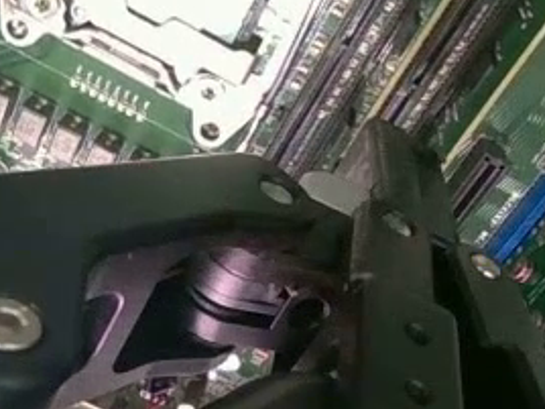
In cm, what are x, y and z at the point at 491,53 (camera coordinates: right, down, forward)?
(5.5, -3.7, 19.8)

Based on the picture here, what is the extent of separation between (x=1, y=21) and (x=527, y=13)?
0.435ft

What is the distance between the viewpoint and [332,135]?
8.51 inches

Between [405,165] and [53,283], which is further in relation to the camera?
[405,165]

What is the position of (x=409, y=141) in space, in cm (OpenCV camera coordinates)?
(2.8, -1.3, 16.2)

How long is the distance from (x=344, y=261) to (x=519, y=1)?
103mm

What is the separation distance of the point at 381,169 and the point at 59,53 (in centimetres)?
10.9

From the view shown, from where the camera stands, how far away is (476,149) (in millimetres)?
211

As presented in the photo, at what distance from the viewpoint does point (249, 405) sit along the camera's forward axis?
0.272 feet

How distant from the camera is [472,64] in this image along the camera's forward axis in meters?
0.200

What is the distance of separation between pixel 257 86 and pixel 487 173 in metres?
0.065

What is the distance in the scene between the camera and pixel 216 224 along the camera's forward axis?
0.106 metres

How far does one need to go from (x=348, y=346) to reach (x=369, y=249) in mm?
29

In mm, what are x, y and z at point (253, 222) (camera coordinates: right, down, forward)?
(-2, 3, 112)

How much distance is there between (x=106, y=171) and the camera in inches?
4.07

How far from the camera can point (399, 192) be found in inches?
5.58

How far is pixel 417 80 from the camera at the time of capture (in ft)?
0.671

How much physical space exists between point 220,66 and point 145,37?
0.066ft

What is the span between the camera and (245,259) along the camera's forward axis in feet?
0.371
